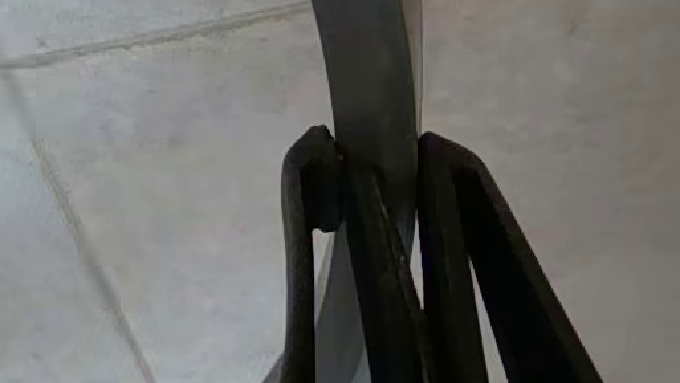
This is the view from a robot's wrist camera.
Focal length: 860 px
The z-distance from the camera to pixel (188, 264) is 0.270m.
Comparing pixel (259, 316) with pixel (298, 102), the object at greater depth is pixel (259, 316).
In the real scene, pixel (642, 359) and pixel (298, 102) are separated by 0.216m, point to point.
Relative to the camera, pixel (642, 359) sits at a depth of 0.368m.
